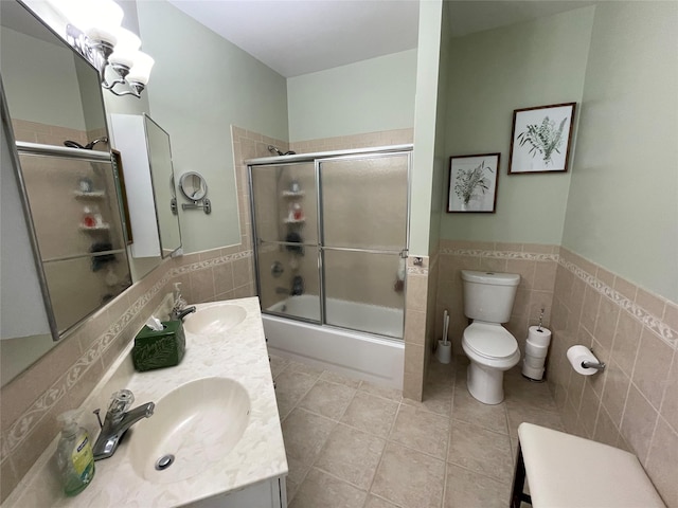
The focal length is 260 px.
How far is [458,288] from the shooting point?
225cm

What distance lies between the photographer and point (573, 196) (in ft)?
5.74

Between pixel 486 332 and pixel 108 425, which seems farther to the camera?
pixel 486 332

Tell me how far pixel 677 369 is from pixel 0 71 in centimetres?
193

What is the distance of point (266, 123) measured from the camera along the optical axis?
2.44 m

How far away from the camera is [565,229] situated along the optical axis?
1.85 m

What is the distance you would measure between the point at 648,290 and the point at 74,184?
77.5 inches

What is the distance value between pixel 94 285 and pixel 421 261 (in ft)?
4.99

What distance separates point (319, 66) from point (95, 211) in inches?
92.6

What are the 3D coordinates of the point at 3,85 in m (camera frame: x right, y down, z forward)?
(-0.68, -0.34, 0.53)

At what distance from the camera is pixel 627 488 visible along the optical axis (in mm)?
850

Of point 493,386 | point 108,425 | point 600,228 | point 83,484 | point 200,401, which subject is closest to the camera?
point 83,484

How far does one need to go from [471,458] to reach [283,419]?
1121 millimetres

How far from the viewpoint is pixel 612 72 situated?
1371 mm

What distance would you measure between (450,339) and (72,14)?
2873 mm

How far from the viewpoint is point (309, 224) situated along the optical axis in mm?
2299

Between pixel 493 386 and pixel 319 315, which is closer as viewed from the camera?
pixel 493 386

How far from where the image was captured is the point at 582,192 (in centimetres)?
163

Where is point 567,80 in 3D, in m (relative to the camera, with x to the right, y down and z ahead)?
(1.52, -1.15, 1.75)

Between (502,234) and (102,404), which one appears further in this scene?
(502,234)

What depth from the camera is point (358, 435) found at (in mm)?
1589

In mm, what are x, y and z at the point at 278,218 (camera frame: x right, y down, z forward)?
(-559, -326, 2412)

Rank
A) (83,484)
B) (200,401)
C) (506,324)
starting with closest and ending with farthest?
(83,484) < (200,401) < (506,324)
